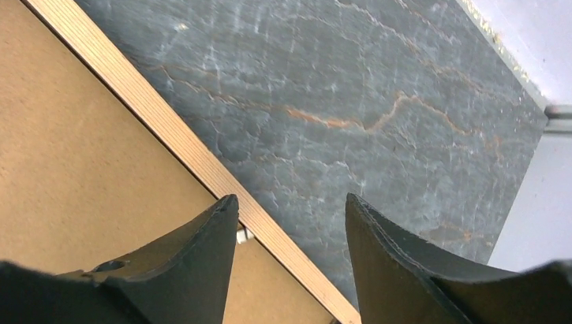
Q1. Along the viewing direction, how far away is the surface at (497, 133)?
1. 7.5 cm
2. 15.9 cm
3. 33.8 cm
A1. 3.

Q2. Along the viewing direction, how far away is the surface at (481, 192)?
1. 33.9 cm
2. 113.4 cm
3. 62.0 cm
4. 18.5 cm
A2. 1.

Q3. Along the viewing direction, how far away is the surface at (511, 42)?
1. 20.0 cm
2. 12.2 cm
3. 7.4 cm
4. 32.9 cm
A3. 4.

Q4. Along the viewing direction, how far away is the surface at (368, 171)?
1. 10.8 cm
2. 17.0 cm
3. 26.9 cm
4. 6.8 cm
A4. 3.

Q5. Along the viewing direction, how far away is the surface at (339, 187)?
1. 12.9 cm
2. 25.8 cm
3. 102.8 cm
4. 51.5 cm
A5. 2.

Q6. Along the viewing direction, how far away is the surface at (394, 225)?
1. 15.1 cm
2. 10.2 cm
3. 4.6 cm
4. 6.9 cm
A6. 2.

